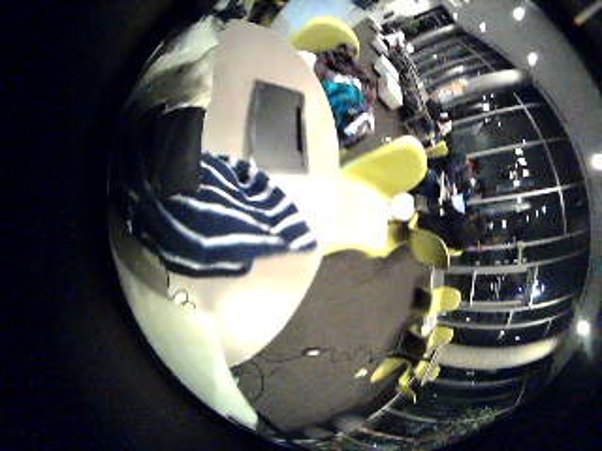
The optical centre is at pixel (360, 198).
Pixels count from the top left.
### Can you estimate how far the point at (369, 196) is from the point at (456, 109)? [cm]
490.8 cm

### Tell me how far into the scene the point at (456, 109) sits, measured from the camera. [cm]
352.6 cm

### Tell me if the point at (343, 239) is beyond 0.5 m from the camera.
Yes

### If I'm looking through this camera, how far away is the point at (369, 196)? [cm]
90.7 cm

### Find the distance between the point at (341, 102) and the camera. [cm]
49.1 cm

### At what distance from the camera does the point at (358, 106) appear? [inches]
22.4 in

